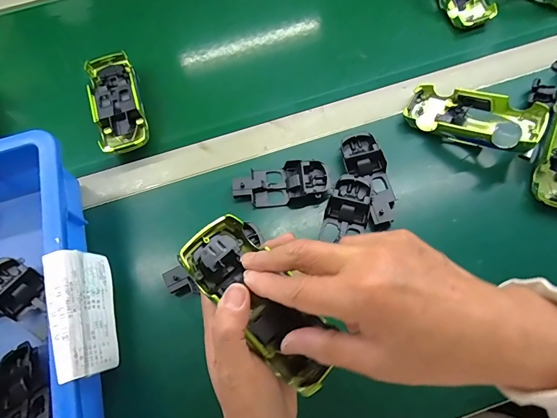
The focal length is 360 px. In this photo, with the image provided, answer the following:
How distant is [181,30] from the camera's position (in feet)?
3.172

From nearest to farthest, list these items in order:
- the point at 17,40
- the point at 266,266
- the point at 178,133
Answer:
the point at 266,266
the point at 17,40
the point at 178,133

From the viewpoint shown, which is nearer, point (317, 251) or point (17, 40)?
point (317, 251)

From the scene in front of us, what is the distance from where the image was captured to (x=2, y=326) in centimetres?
34.7

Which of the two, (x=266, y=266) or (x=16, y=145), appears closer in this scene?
(x=266, y=266)

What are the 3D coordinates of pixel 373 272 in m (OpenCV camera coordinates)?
(0.051, 0.034, 0.190)

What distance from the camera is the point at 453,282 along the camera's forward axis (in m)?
0.198

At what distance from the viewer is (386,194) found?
37.4 centimetres

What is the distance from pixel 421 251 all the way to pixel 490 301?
4.3 centimetres

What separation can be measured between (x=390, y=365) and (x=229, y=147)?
0.947ft

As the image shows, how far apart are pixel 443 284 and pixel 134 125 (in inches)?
14.22

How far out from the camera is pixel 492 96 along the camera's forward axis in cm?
37.5

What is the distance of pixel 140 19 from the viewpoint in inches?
37.33

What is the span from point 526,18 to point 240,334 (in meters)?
0.555

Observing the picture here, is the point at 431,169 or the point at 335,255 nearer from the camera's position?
the point at 335,255

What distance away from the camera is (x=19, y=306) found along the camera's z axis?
1.091 ft

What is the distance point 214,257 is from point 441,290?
14.9 centimetres

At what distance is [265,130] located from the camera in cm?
41.5

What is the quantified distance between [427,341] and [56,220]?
29.7 centimetres

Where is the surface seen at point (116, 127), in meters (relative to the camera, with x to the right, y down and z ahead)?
(-0.185, -0.093, 0.406)

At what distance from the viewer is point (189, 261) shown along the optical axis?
0.857ft

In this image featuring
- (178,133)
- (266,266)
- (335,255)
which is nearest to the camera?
(335,255)

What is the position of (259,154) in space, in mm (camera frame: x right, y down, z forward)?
(-21, -63, 406)
